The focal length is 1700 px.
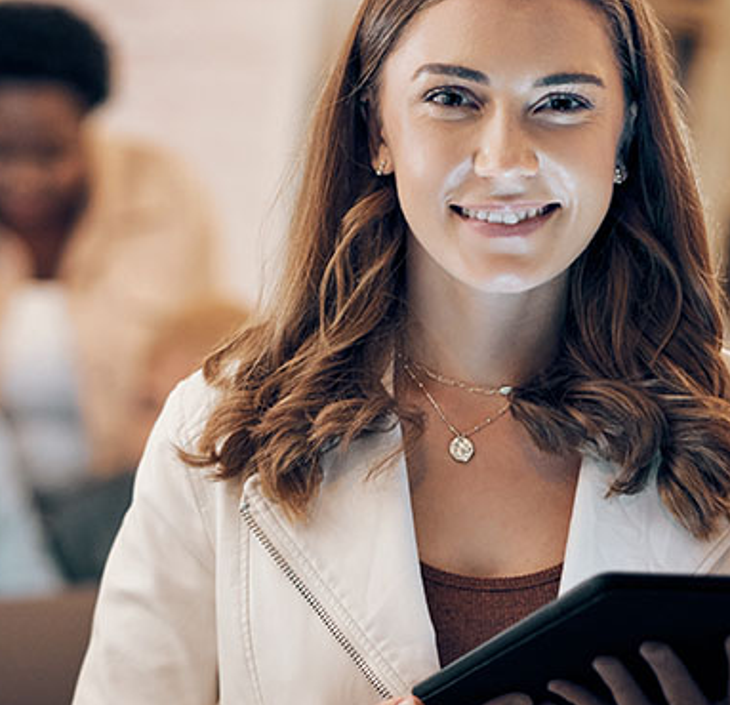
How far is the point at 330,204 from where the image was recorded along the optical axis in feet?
4.64

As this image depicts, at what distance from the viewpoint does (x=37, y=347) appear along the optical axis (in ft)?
15.0

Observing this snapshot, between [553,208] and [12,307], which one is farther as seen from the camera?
[12,307]

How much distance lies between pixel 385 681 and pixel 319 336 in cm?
30

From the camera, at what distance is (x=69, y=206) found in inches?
183

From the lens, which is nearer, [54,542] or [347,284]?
[347,284]

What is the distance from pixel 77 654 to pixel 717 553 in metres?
1.41

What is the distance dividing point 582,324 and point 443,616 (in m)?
0.27

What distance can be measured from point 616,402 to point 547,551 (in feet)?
0.42

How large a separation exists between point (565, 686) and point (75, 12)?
12.6ft

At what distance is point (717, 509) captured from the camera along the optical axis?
128 cm

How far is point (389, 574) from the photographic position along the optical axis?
4.18 ft

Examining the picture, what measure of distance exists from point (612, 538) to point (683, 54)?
10.7ft

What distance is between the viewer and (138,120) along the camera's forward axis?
472 centimetres

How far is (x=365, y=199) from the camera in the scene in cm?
141

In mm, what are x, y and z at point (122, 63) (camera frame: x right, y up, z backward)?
(-670, 798, -4715)

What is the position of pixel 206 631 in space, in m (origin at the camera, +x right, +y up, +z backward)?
(-0.12, -0.22, -1.33)

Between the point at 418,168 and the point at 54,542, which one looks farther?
the point at 54,542

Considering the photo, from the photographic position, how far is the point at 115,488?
4376 millimetres

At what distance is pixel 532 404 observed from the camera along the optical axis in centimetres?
136

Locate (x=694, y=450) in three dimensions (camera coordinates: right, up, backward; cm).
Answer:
(25, -7, -129)
